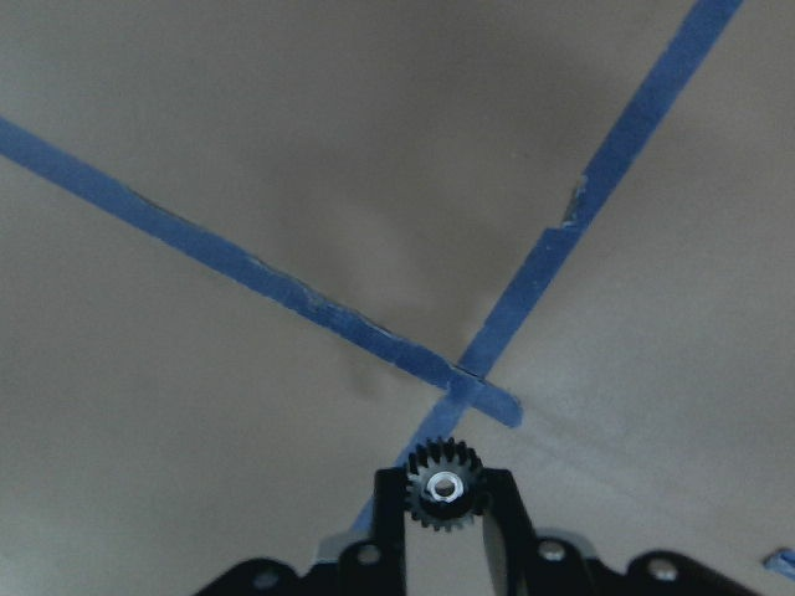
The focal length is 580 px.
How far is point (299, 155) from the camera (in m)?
0.159
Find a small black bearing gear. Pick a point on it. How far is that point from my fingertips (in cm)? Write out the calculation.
Where the fingertips would meet: at (442, 505), depth ≈ 16.0 cm
Small black bearing gear: at (442, 468), depth ≈ 14.5 cm
Forward = object depth − fingertip depth = 14.5 − 16.0 = -1.5 cm
Right of the fingertips ≈ -0.1 cm
Down from the fingertips ≈ -1.5 cm
Total distance = √(forward² + right² + down²) = √((-1.5)² + (-0.1)² + (-1.5)²) = 2.1 cm
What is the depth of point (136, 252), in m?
0.171
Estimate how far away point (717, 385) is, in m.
0.174
